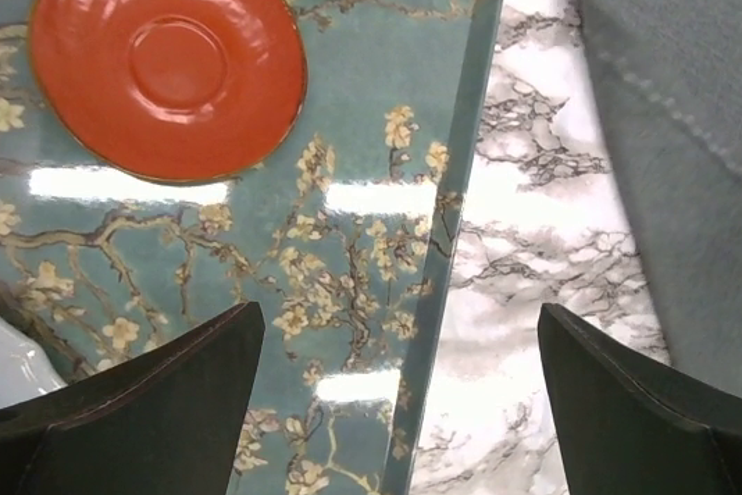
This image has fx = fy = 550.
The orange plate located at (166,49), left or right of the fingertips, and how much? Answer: left: 4.6 in
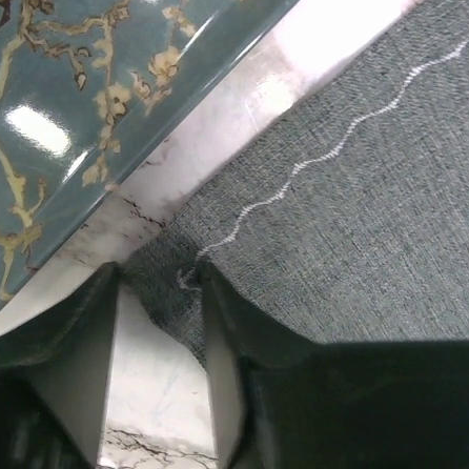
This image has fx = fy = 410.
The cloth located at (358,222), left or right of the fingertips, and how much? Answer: right: 2.8 in
